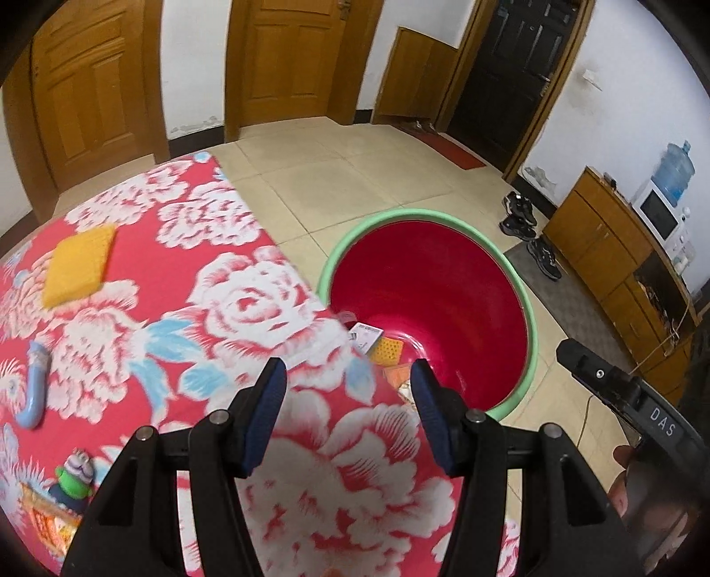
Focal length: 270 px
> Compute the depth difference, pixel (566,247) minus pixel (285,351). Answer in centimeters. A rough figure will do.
109 cm
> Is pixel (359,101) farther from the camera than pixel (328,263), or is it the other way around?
pixel (359,101)
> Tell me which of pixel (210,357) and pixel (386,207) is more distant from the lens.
pixel (386,207)
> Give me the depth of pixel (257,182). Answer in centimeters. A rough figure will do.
116 cm
